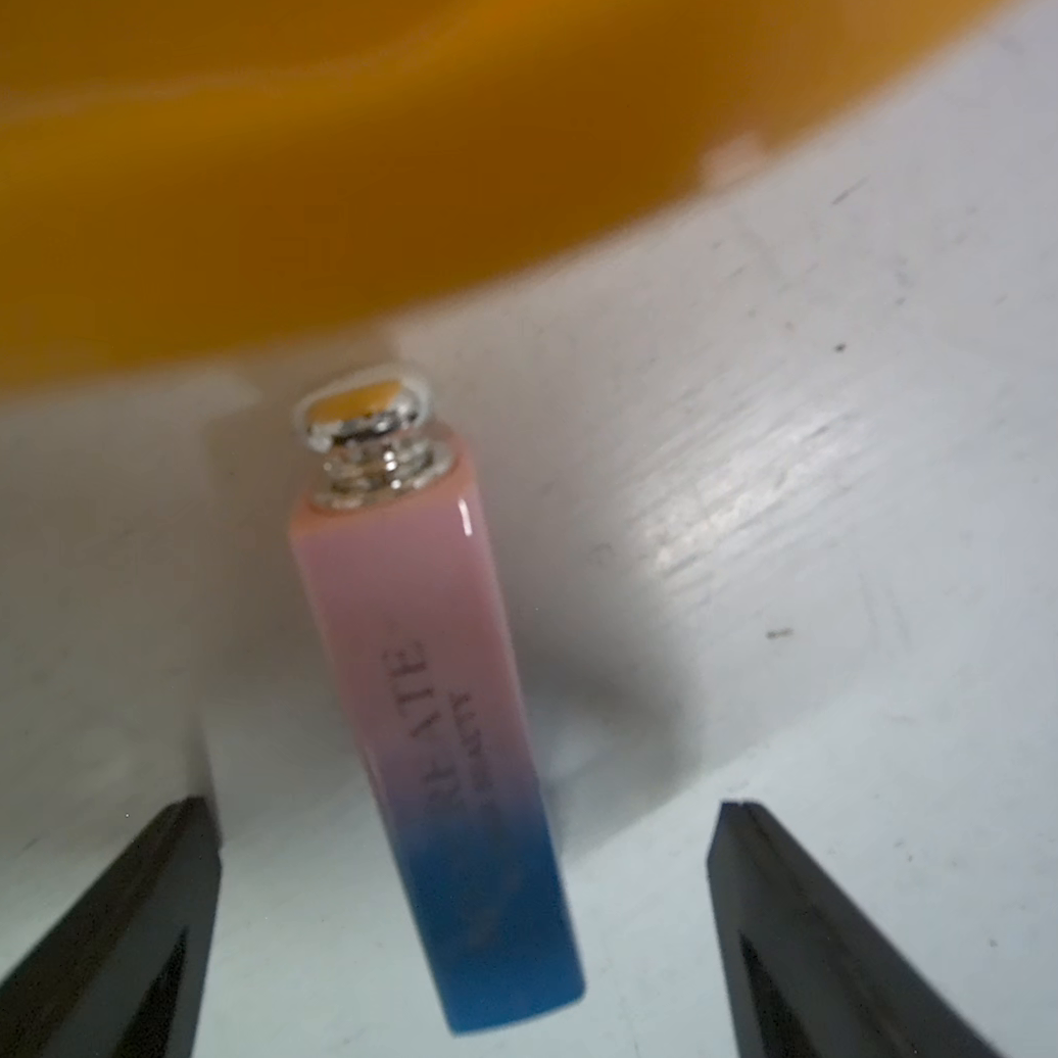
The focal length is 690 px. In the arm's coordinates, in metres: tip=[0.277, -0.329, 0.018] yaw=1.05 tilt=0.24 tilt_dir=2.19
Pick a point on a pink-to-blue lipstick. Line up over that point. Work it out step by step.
Pink-to-blue lipstick: pixel (434, 725)
Where the gripper would land: (488, 839)
Offset right in the image ≈ -0.007 m
Offset up in the image ≈ 0.026 m
Image right, in the arm's axes = (cos(yaw), sin(yaw)) = (cos(1.05), sin(1.05)) = (0.498, 0.867)
Image up, in the arm's axes = (-sin(yaw), cos(yaw)) = (-0.867, 0.498)
Move = offset right * image right + offset up * image up = -0.007 * (0.498, 0.867) + 0.026 * (-0.867, 0.498) = (-0.026, 0.007) m
Target = tip + move = (0.277, -0.329) + (-0.026, 0.007) = (0.251, -0.322) m
Length of the move = sqrt((-0.026)^2 + 0.007^2) = 0.027 m
Lined up already (within 0.02 m)? 0.027 >= 0.02, so no
